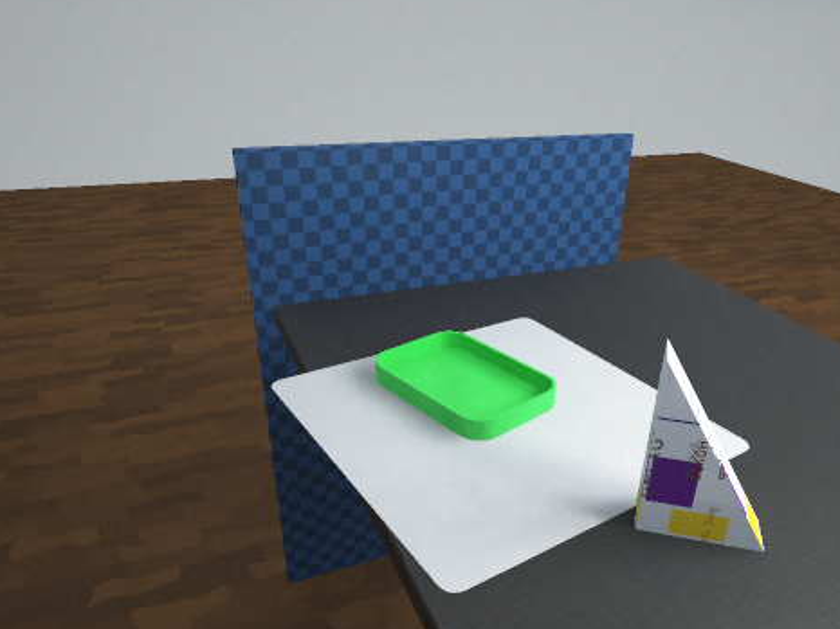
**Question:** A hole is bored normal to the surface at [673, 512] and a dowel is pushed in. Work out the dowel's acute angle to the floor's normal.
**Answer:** around 90°

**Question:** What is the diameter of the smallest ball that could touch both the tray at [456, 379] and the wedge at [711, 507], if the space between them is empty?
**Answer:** around 169 millimeters

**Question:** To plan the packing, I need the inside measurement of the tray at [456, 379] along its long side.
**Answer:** around 202 millimeters

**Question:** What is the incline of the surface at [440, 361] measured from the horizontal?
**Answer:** around 0°

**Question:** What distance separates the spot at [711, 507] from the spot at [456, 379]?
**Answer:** around 372 millimeters

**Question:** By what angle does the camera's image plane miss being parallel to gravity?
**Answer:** around 24°

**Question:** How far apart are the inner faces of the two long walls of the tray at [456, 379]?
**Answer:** around 139 millimeters

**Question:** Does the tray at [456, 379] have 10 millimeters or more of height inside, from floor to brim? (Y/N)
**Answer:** Y

